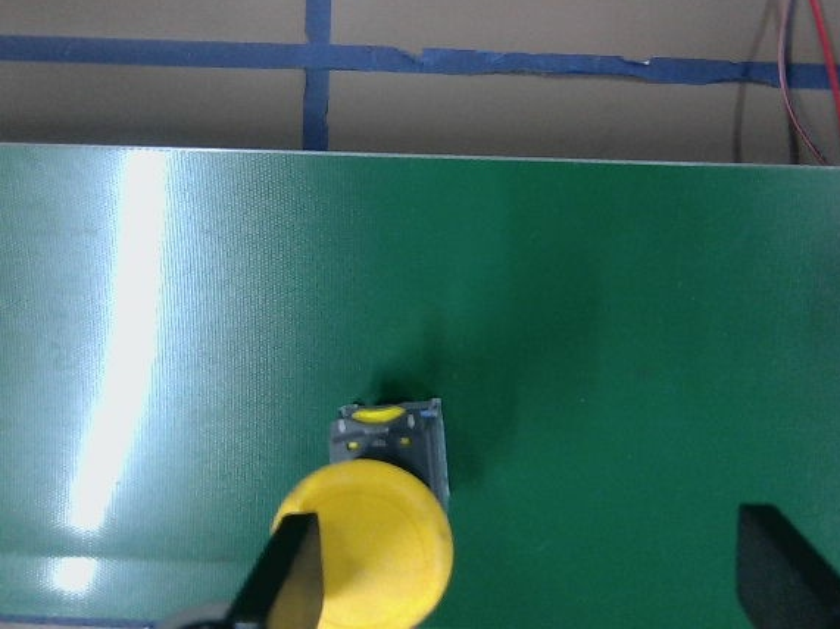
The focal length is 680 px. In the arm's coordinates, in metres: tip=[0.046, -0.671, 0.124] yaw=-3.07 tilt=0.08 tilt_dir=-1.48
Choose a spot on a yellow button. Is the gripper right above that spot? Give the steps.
Yellow button: pixel (387, 547)
Going straight down, the gripper lands at: (512, 454)
Offset right in the picture ≈ -0.034 m
Offset up in the picture ≈ -0.008 m
Picture right, in the arm's axes = (cos(yaw), sin(yaw)) = (cos(-3.07), sin(-3.07)) = (-0.997, -0.072)
Picture up, in the arm's axes = (-sin(yaw), cos(yaw)) = (0.072, -0.997)
Move = offset right × picture right + offset up × picture up = -0.034 × (-0.997, -0.072) + (-0.008) × (0.072, -0.997) = (0.033, 0.010) m
Target = tip + move = (0.046, -0.671) + (0.033, 0.010) = (0.079, -0.661) m
Distance to move = √(0.033² + 0.010²) = 0.034 m
Lined up (within 0.02 m)? 0.034 ≥ 0.02, so no
